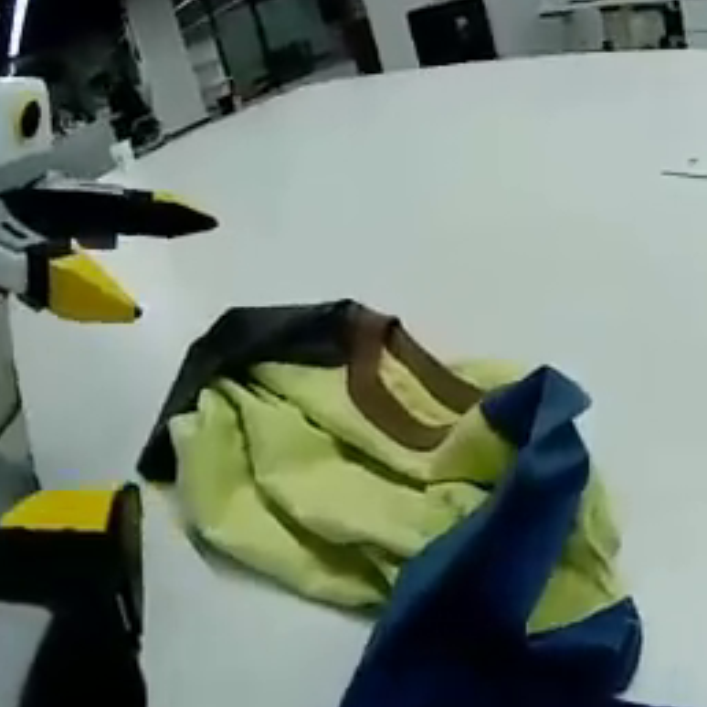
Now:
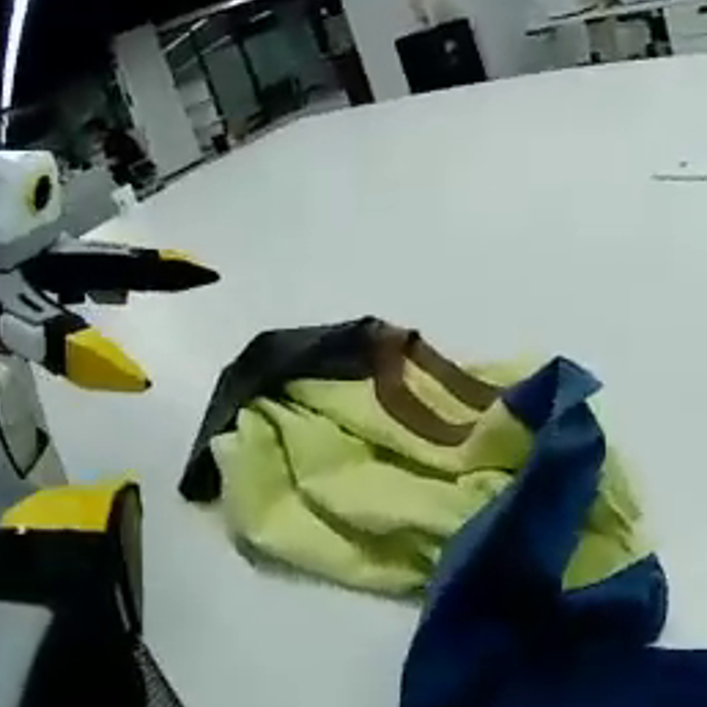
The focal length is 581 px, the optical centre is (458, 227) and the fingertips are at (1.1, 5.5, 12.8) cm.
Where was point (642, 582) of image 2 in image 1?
[616, 628]
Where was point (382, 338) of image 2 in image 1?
[360, 323]
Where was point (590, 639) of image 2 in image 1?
[555, 688]
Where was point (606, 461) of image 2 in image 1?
[588, 487]
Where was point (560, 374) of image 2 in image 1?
[546, 385]
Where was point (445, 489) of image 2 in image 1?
[412, 498]
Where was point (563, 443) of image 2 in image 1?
[544, 464]
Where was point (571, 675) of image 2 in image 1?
out of view
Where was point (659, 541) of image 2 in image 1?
[638, 577]
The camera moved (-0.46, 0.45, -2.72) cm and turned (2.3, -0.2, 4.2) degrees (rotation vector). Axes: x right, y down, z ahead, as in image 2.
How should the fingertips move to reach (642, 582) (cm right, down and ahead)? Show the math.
Match in image 1: (616, 628)
Lens distortion: too large to triangulate
Depth by eye ≈ 17.4 cm
Right of the camera ≈ 6.7 cm
Down from the camera ≈ 12.8 cm
Offset = (right, down, depth) - fingertips = (6.7, 12.8, 17.4) - (1.1, 5.5, 12.8) = (5.6, 7.3, 4.6) cm
Would the fingertips close on that exact spot? no
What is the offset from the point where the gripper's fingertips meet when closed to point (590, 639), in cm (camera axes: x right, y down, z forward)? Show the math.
Match in image 1: (555, 688)
Lens distortion: too large to triangulate
Depth by eye ≈ 16.8 cm
Right of the camera ≈ 4.8 cm
Down from the camera ≈ 15.0 cm
Offset = (right, down, depth) - fingertips = (4.8, 15.0, 16.8) - (1.1, 5.5, 12.8) = (3.7, 9.5, 4.0) cm
Would the fingertips close on that exact spot? no
